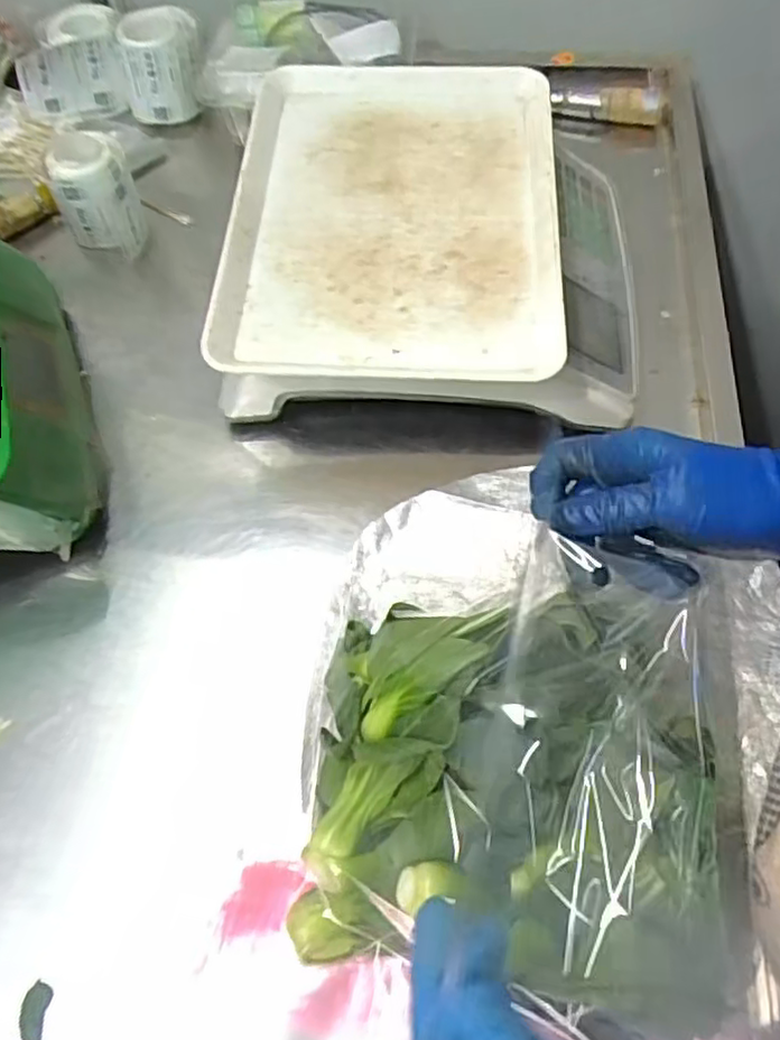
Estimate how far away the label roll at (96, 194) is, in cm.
55.7
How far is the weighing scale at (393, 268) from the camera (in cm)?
48.8
